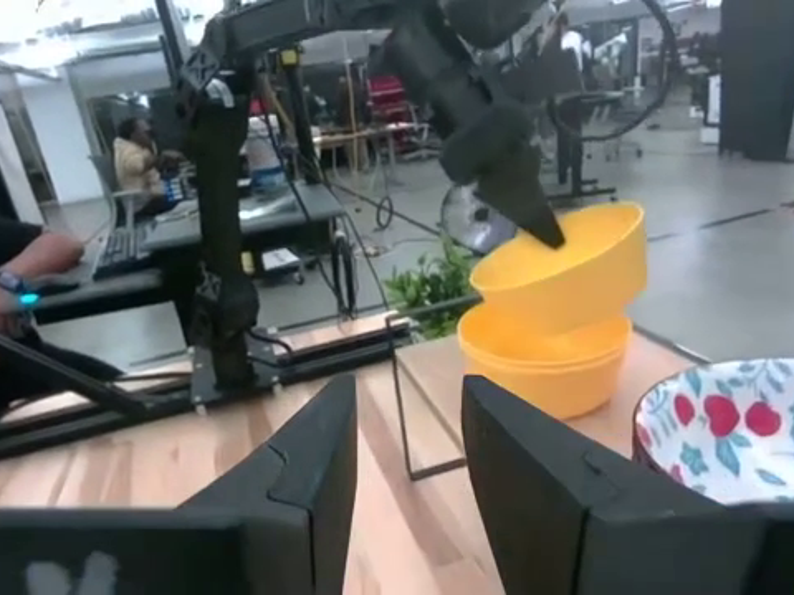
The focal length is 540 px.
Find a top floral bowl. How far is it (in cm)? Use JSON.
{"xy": [758, 428], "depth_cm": 24.5}
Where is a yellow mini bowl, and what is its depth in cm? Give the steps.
Pixel: (566, 288)
Endpoints: (484, 298), (645, 249)
Span in pixels = √((645 - 484)² + (298 - 249)²) = 168 px
Physical span ≈ 11.0 cm
Distance from the camera = focal length × physical span / span in pixels = 540 × 11.0 / 168 = 35.4 cm
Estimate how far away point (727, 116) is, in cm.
480.7
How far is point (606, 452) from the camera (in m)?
0.07
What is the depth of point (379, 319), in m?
0.93
